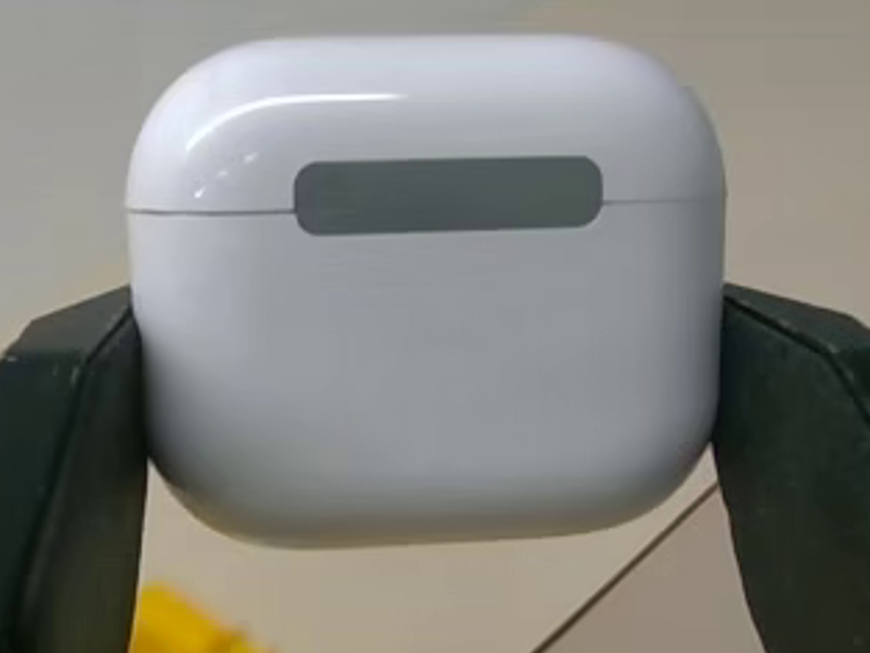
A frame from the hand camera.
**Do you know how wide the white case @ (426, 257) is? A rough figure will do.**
5 cm

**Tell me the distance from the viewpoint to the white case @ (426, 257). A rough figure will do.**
9 cm

